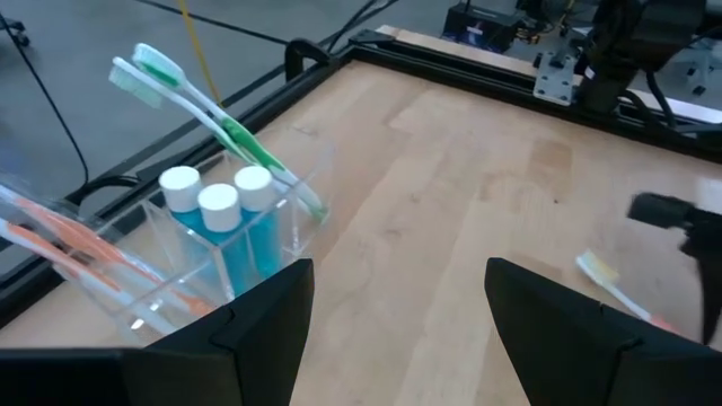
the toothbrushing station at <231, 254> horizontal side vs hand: left
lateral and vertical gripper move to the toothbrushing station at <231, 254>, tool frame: 0.092 meters to the left; 0.049 meters down
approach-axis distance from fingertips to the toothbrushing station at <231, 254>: 0.105 meters
